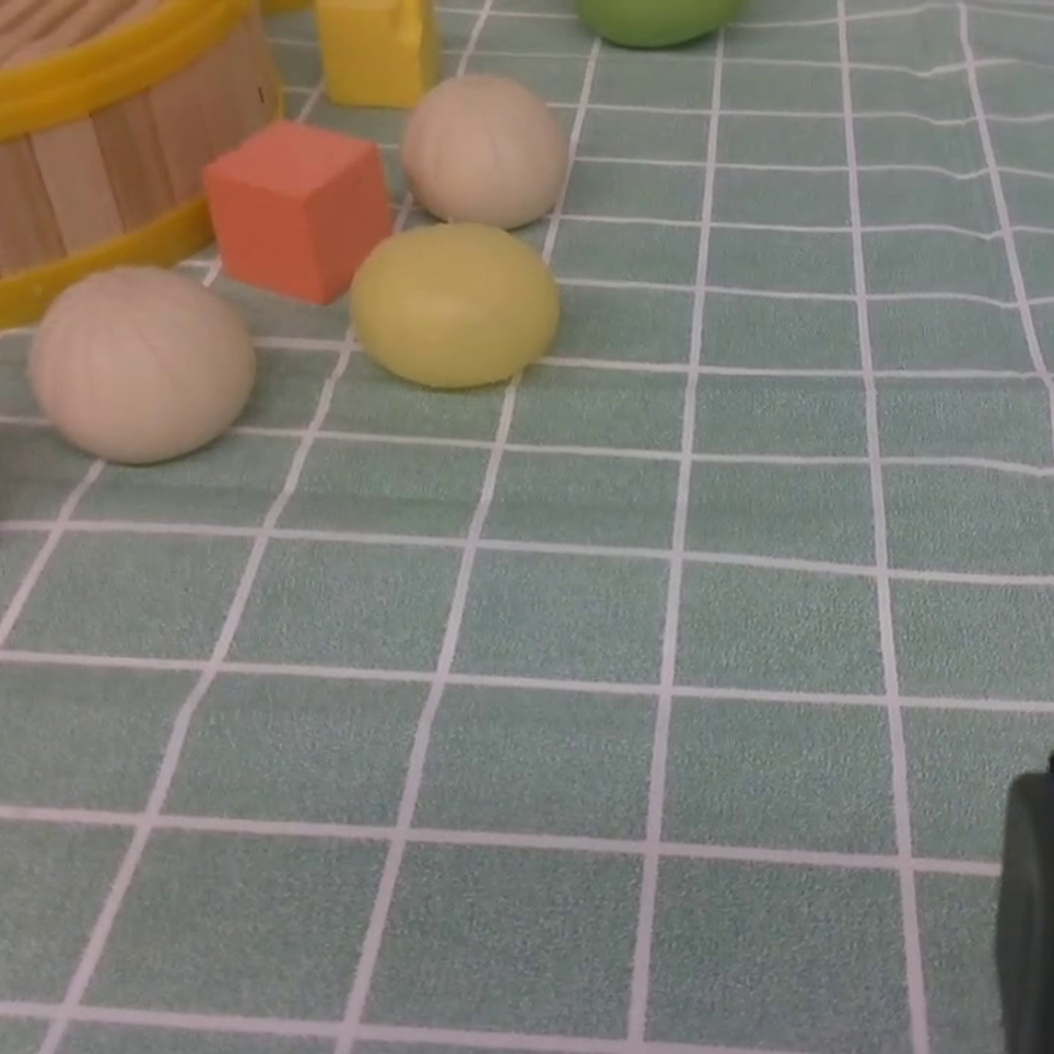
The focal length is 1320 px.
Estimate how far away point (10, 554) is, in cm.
31.1
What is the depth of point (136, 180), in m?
0.39
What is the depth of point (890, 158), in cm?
43.7
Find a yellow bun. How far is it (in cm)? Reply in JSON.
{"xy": [456, 303], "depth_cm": 34.1}
